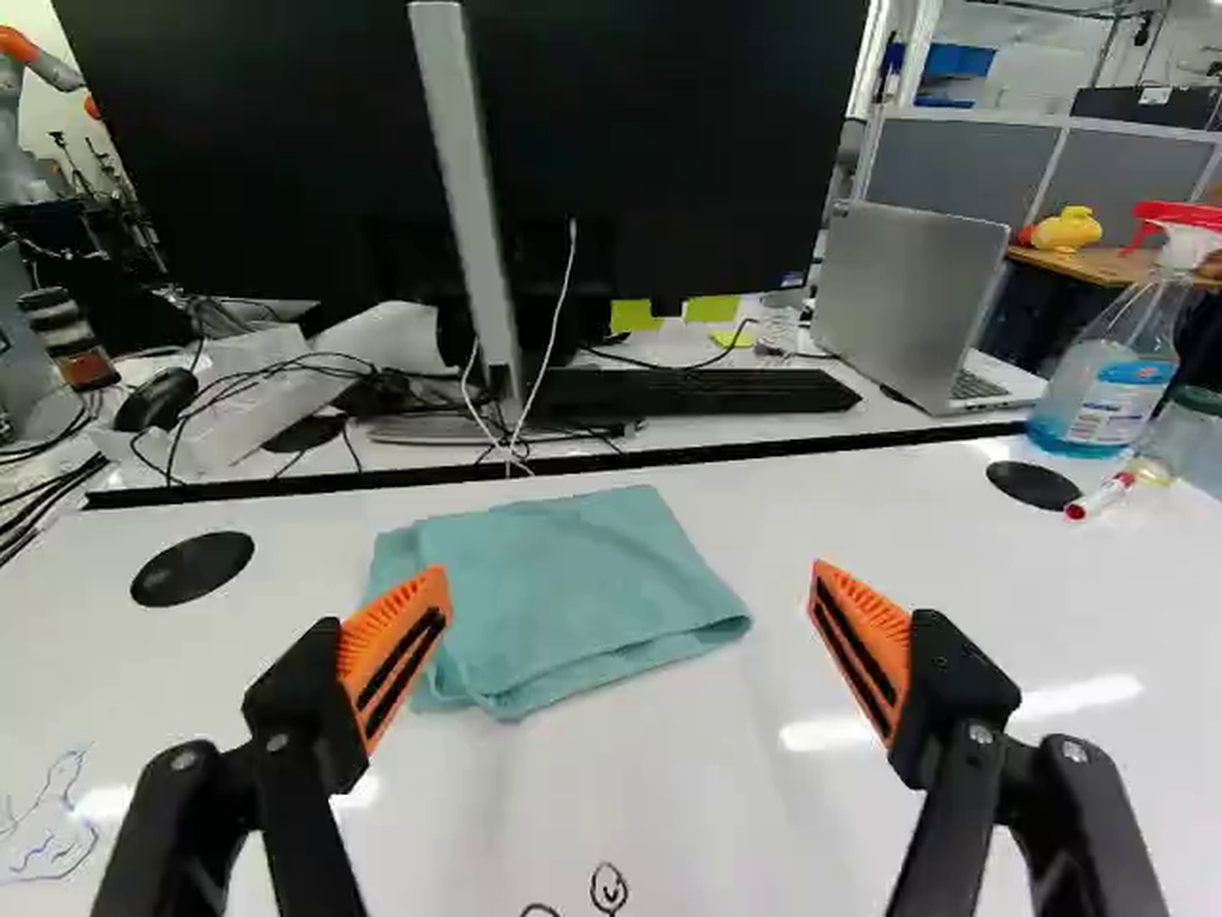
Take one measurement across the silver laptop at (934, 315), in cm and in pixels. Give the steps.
True size ≈ 23.0 cm
Edges: (920, 408), (949, 217)
Apparent size = √((949 − 920)² + (408 − 217)²) = 193 px
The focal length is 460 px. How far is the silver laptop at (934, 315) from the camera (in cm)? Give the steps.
Depth = focal length × true size ÷ apparent size = 460 × 23.0 ÷ 193 = 54.8 cm
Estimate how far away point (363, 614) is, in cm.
14.3
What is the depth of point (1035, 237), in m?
1.979
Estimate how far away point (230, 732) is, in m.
0.278
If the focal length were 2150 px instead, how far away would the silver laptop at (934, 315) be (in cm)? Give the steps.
Depth = focal length × true size ÷ apparent size = 2150 × 23.0 ÷ 193 = 256.2 cm
